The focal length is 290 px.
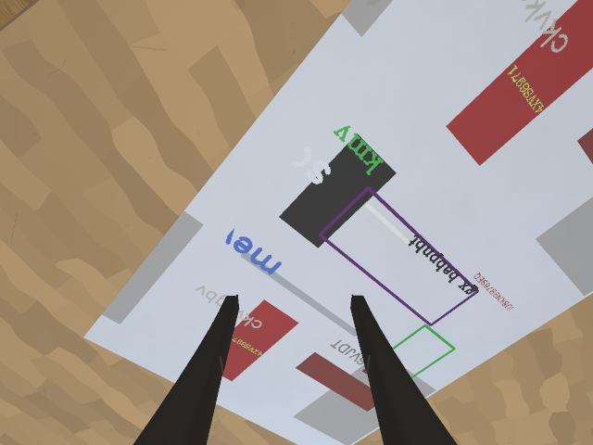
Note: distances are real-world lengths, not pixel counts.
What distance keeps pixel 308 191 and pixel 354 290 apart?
2.61 inches

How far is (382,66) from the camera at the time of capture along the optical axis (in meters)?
0.120

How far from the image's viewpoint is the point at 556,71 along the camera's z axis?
0.402 ft

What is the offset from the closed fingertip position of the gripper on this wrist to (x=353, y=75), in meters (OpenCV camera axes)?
(0.024, -0.090, 0.015)

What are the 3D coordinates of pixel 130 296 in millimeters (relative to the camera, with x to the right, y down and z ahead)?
(-94, 42, 165)

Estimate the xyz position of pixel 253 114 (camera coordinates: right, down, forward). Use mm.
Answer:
(-19, -47, 127)

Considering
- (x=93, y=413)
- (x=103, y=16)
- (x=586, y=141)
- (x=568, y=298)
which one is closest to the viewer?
(x=103, y=16)

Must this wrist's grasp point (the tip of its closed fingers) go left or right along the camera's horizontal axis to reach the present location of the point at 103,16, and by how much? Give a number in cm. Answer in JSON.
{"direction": "left", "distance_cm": 7.3}

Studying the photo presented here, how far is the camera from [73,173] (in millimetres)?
136

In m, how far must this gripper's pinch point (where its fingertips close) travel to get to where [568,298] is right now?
0.178

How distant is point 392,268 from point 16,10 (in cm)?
111.9

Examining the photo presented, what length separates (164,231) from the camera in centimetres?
14.9

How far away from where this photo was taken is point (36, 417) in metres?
0.208

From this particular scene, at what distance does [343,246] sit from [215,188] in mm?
72

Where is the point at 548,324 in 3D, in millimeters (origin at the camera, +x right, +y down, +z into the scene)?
(159, 64, 183)

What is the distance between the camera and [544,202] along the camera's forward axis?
0.148 metres

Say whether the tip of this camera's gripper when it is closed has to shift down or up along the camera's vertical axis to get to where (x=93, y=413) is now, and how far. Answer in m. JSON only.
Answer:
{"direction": "down", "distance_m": 0.107}

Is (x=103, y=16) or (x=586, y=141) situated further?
(x=586, y=141)

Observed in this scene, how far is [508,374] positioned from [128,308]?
0.253m

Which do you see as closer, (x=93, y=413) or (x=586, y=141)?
(x=586, y=141)

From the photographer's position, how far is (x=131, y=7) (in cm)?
11.0

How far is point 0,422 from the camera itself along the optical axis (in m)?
0.209

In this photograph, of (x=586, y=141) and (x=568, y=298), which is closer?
(x=586, y=141)

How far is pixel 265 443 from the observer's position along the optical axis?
0.228 metres

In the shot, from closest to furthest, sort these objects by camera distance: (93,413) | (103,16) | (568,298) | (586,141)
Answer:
(103,16) → (586,141) → (568,298) → (93,413)

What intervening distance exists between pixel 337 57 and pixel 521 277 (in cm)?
15.7

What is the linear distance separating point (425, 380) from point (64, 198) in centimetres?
24.3
